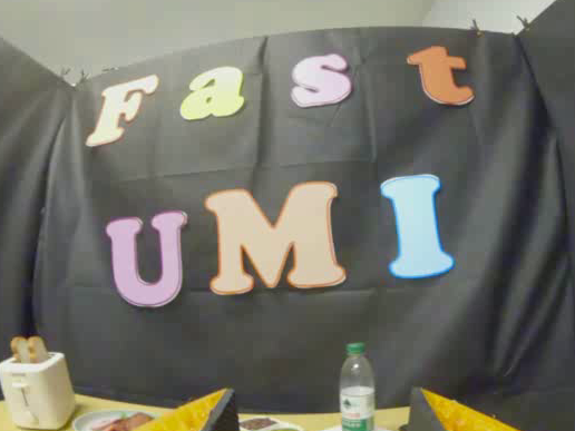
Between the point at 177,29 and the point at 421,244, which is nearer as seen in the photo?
the point at 421,244

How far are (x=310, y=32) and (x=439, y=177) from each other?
2.469ft

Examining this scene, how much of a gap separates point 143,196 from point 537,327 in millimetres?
1187

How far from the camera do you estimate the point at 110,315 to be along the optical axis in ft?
3.236

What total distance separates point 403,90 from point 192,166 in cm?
68.0

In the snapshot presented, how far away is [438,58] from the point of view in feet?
3.334

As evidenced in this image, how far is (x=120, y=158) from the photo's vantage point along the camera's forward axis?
1132 millimetres

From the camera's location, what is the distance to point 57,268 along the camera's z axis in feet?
3.472

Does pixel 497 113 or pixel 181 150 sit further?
pixel 181 150

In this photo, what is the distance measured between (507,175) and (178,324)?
1.006 metres

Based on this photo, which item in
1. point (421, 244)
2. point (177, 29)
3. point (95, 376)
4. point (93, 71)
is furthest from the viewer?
point (177, 29)

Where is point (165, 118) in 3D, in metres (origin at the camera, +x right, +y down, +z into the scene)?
(-0.413, -0.378, 1.145)

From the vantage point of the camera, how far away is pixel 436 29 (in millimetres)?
1053

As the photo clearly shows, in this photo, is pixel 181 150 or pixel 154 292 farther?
pixel 181 150

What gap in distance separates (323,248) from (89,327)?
30.96 inches

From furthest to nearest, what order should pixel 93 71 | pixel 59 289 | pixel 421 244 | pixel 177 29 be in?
pixel 177 29, pixel 93 71, pixel 59 289, pixel 421 244

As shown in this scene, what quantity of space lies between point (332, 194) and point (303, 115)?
29.8cm

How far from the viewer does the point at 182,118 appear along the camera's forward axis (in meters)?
1.131

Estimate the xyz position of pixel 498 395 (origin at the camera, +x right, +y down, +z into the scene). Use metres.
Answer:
(0.524, 0.513, 0.697)

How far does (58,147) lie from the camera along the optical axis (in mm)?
1184

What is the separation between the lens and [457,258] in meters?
0.833

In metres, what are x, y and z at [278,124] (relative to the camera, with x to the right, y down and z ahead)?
(-0.033, -0.311, 1.055)

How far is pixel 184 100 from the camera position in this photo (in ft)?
3.778
